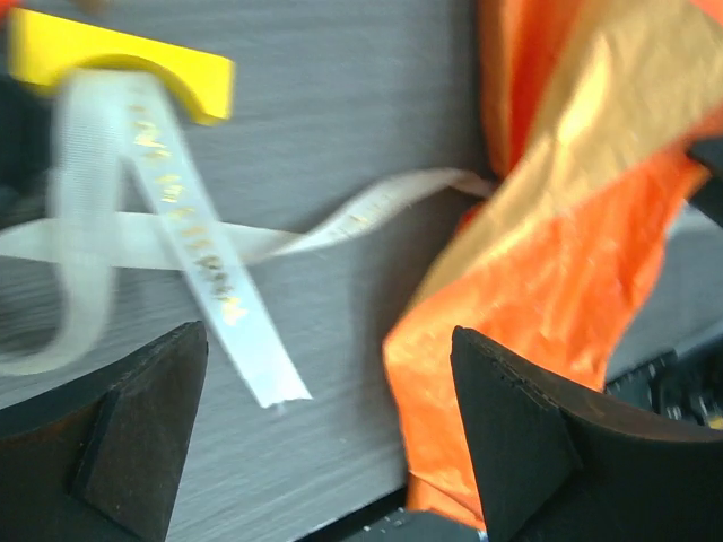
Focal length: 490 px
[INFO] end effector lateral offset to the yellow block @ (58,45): left by 96 millimeters
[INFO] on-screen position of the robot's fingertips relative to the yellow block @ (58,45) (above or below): below
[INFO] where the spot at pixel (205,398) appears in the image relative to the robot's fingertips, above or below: below
